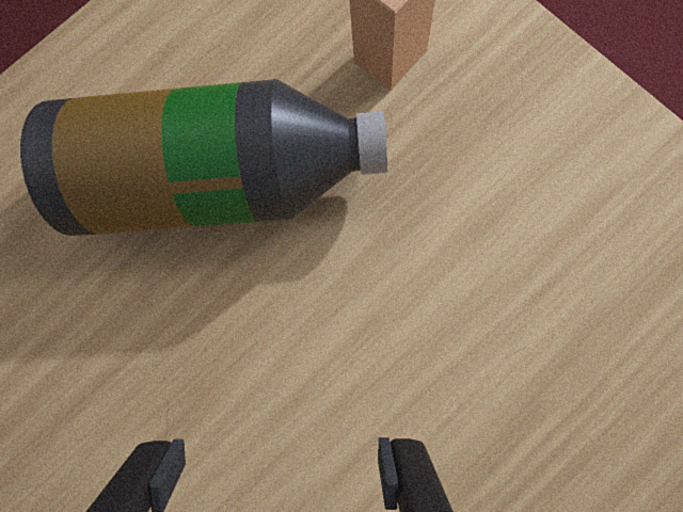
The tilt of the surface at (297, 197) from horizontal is 75 deg.
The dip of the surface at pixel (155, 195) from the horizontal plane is 50 deg.
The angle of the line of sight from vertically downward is 12 deg.
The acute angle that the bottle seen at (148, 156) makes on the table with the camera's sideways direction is 3 deg.
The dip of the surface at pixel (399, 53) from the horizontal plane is 90 deg.
